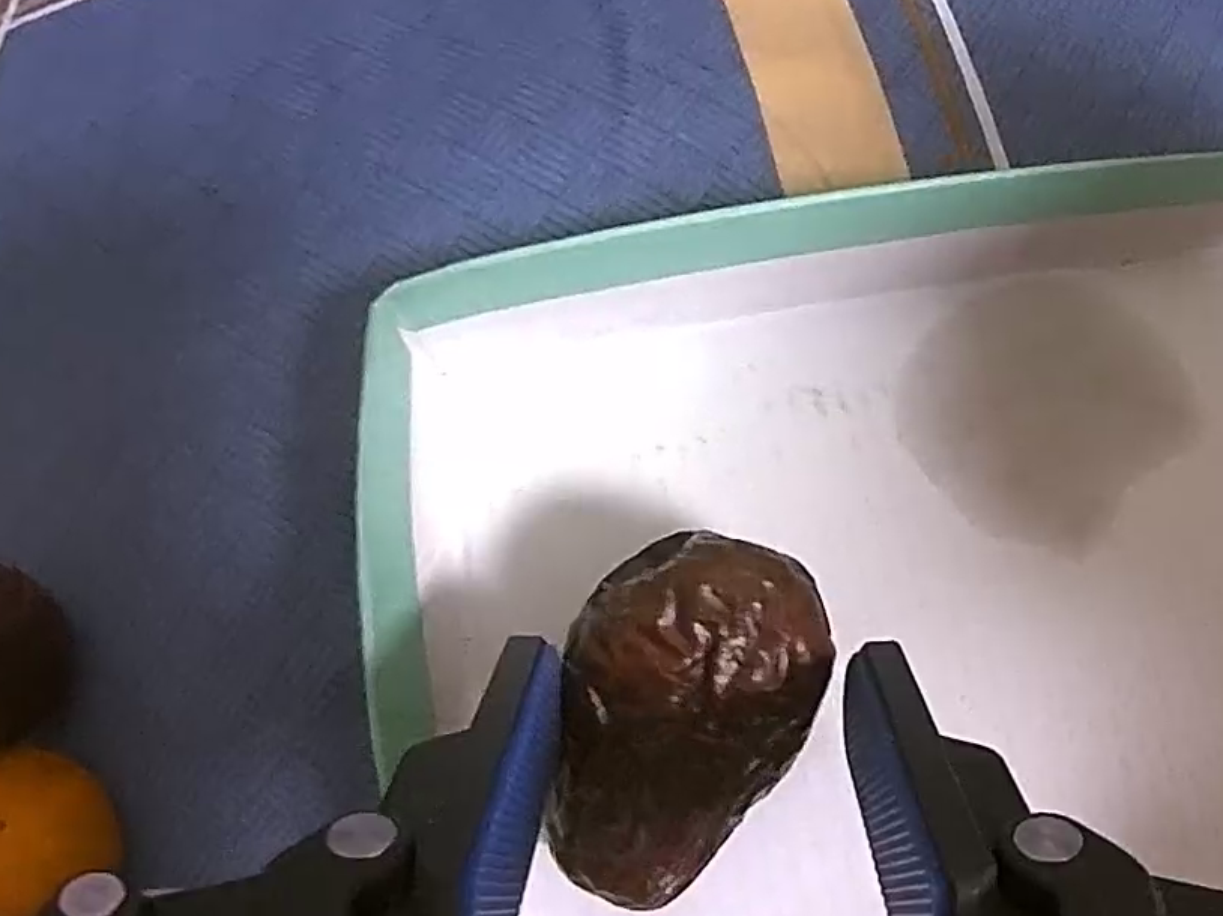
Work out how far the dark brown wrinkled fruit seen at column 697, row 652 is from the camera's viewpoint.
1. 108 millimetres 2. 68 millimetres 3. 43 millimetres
1. 108 millimetres
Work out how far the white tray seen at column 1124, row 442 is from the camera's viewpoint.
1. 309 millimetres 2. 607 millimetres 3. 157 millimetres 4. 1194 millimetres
3. 157 millimetres
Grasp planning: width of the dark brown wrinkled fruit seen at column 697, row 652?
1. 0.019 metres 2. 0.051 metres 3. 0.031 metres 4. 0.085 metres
3. 0.031 metres
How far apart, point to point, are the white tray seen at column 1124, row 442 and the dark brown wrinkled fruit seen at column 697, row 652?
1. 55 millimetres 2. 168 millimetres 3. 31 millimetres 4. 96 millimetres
4. 96 millimetres
